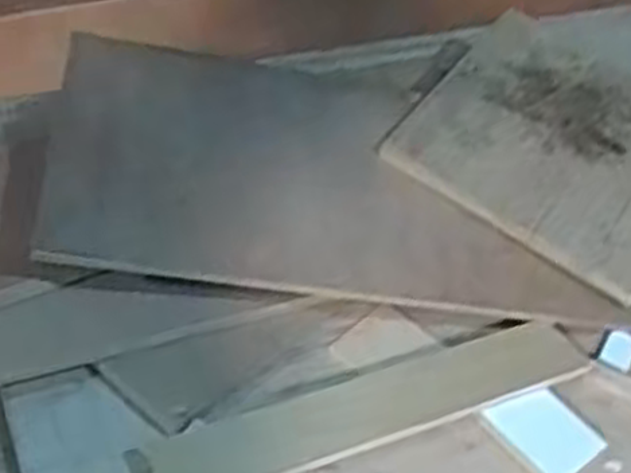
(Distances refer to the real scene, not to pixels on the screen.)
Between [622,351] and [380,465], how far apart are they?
10.45 inches

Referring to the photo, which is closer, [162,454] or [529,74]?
[162,454]

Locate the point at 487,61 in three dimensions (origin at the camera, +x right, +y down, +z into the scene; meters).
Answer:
(0.189, -0.193, 1.081)

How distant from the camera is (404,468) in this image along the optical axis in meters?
0.790

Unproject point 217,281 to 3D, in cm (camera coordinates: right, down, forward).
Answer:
(-8.4, 3.8, 85.2)

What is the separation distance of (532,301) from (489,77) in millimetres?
274

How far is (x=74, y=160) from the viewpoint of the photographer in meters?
0.931

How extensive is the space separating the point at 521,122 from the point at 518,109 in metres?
0.019

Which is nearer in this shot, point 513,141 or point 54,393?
point 54,393

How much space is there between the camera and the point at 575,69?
3.670 ft

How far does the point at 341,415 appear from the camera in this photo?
79.6 cm

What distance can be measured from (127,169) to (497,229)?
0.342m

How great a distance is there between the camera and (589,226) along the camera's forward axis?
94.2 cm

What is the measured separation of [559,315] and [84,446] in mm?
429

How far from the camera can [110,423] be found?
2.655ft

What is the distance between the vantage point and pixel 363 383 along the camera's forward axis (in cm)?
81.9

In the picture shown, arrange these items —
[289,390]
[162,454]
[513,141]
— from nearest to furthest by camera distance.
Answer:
[162,454] → [289,390] → [513,141]

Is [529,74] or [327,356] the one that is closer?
[327,356]

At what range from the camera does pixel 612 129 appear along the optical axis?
1047mm

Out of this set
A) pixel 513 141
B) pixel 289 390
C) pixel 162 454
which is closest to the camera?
pixel 162 454

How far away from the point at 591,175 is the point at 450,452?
0.348 m

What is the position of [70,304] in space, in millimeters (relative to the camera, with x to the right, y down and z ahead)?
(-208, 58, 852)

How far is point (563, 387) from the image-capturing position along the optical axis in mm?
853
